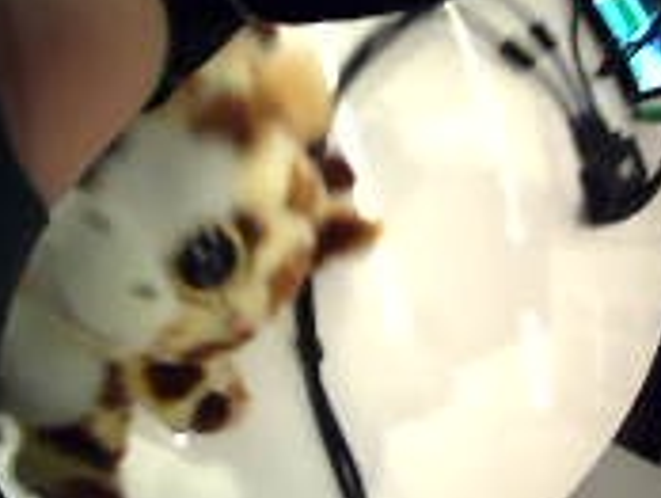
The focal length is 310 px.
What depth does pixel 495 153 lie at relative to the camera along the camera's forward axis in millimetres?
132

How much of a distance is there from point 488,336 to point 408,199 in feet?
0.258

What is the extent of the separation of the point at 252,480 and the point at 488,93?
8.34 inches

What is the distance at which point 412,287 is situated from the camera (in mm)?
123

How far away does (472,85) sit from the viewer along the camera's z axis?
5.01 inches

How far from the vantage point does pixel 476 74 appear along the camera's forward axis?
0.127 meters

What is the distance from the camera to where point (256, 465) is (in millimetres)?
107

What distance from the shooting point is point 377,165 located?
0.383 feet

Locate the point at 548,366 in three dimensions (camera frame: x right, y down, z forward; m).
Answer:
(0.132, 0.073, 0.149)

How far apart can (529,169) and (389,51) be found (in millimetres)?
94

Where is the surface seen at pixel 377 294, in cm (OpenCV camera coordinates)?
(1.8, 1.8, 11.9)

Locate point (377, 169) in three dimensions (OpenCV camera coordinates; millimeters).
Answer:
(18, -31, 117)

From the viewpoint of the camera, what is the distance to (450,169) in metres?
0.125

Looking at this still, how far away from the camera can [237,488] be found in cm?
10.5

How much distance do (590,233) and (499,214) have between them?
0.090 m

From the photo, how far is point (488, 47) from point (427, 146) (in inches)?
3.04

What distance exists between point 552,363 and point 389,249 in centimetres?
13.7

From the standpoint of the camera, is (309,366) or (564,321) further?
(564,321)

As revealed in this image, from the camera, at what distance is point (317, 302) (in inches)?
4.46
